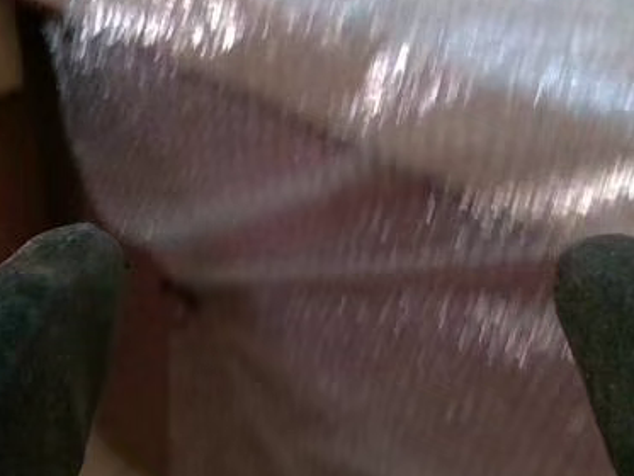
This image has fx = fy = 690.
Prompt: If you stretched a string from pixel (121, 150) straight to pixel (463, 220), how long would it be in mm? No need to be exact. Return JSON.
Response: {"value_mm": 213}

Prompt: What's farther from the viewpoint: pixel (463, 220) or pixel (206, 228)? Return JSON.
Response: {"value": "pixel (206, 228)"}

Prompt: Find the depth of pixel (323, 368). Measure in mm. No need to be exact. Return JSON.
Response: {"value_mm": 440}

Prompt: From where this photo was taken, how far away is pixel (121, 150) in mm? No need to be exact. Return JSON.
Response: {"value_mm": 410}

